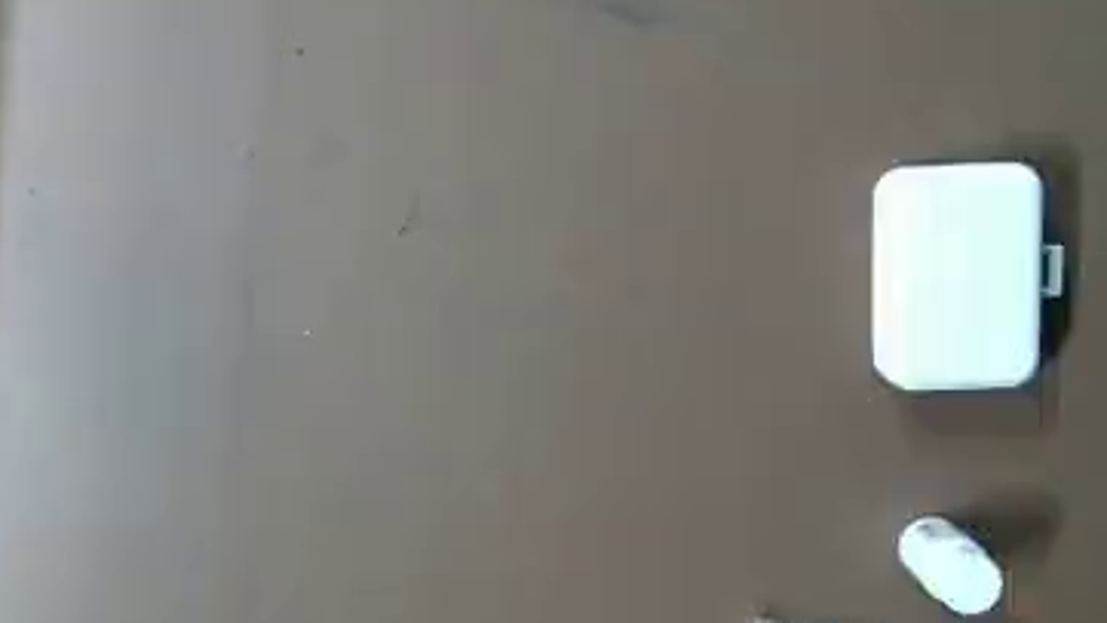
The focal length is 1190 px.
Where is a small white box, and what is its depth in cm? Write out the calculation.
Position in the image: (964, 268)
Edge pixels: (965, 164), (965, 388)
Apparent size = 388 − 164 = 224 px
Physical size ≈ 10.7 cm
Depth = focal length × physical size ÷ apparent size = 1190 × 10.7 ÷ 224 = 56.8 cm
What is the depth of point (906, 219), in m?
0.57
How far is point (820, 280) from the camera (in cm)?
59.9
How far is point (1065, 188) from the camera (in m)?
0.59
